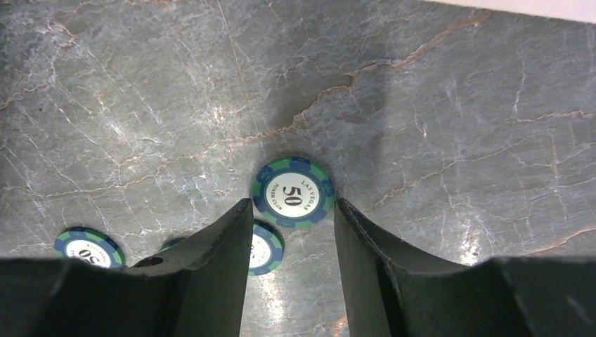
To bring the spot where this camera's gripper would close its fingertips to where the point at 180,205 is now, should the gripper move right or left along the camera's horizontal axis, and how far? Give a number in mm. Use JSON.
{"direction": "left", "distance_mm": 60}

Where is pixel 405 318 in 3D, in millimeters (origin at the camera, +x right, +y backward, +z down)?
(21, -58, 29)

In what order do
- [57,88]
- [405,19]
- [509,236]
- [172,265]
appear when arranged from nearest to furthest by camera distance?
[172,265] → [405,19] → [57,88] → [509,236]

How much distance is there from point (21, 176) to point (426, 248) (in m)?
0.217

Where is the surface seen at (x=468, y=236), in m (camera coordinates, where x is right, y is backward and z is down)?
(0.090, -0.157, 0.035)

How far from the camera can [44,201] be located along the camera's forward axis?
16.4cm

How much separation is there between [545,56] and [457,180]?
0.058m

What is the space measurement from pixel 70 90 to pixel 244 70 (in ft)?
0.259

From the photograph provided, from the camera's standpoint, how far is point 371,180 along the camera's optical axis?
0.473 ft

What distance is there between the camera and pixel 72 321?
0.110 feet

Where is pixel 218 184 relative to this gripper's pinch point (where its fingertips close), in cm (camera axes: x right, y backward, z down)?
(-3.7, -0.2, -0.9)

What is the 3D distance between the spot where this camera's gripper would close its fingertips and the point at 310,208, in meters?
0.009

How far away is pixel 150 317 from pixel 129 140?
0.113 m

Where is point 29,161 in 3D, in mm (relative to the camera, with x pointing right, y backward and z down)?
(-135, -152, -4)

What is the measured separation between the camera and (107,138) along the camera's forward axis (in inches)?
5.63

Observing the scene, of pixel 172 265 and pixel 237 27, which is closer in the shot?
pixel 172 265

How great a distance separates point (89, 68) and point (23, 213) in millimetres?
104

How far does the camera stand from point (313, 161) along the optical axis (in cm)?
14.1

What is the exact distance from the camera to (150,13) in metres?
0.115

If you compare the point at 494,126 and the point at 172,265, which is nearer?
the point at 172,265

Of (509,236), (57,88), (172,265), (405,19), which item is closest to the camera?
(172,265)

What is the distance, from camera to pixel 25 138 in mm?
146

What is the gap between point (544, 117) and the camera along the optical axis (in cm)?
12.4

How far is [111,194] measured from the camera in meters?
0.159

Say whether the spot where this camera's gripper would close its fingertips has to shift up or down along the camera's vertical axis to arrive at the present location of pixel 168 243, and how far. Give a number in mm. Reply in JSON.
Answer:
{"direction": "down", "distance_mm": 26}

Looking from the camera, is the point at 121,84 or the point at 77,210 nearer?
the point at 121,84

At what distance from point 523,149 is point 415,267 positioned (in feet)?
0.333
